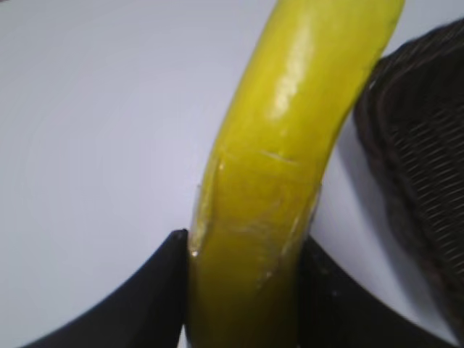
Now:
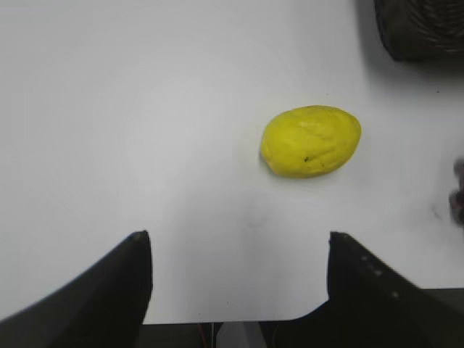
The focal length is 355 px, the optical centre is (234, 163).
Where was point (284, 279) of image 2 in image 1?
out of view
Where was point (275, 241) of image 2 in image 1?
out of view
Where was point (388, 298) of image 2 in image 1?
on the gripper
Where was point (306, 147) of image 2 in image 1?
out of view
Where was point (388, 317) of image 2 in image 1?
on the gripper
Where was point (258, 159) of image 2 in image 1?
out of view
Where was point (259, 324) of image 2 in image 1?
out of view
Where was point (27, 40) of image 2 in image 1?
out of view
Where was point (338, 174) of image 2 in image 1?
out of view
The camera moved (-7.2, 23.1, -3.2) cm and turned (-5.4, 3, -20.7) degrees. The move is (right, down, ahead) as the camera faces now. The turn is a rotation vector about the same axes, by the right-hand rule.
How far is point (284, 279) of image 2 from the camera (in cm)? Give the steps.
Same point in image 1: out of view, so can't triangulate
Depth ~ 32.0 cm
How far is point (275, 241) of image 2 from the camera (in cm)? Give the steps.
Same point in image 1: out of view, so can't triangulate
Depth ~ 32.3 cm
